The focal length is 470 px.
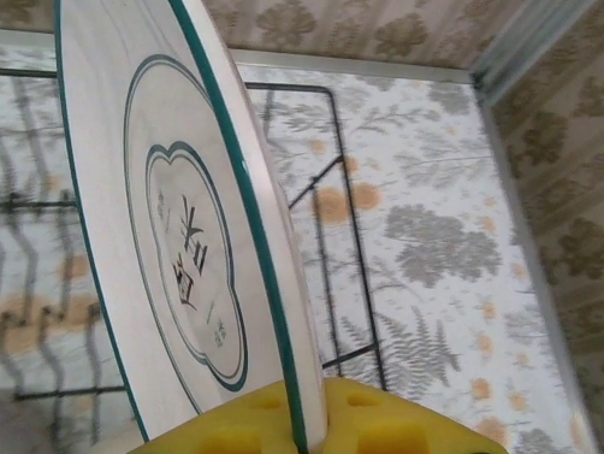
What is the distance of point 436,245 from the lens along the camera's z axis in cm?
48.1

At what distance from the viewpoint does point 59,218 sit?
0.397 meters

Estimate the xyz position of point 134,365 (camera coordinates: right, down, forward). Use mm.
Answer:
(-77, 64, 216)

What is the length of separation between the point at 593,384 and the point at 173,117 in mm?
535

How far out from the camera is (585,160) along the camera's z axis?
49.7 centimetres

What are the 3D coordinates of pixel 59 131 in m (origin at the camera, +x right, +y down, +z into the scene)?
(-0.222, -0.087, 0.428)

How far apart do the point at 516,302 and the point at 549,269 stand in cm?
10.5

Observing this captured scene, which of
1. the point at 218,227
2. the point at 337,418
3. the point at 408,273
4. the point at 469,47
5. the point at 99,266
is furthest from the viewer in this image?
the point at 469,47

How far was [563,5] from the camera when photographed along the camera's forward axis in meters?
0.502

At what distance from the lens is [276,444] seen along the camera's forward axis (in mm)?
67

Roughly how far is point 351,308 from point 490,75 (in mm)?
377

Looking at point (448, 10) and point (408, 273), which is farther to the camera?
point (448, 10)

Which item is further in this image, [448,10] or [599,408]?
[448,10]

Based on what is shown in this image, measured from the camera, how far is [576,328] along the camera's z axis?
51.1 cm

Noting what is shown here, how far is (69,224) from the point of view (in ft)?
1.303

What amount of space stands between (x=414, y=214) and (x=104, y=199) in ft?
1.137

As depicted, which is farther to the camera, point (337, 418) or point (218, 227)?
point (218, 227)

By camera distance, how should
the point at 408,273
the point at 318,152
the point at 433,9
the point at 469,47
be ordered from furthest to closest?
the point at 469,47
the point at 433,9
the point at 318,152
the point at 408,273

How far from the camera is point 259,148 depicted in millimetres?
63

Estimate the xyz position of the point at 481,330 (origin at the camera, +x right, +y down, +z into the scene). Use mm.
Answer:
(175, 101, 456)

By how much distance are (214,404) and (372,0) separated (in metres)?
0.468

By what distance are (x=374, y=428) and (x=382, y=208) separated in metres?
0.420

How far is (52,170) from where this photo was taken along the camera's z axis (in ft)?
1.353
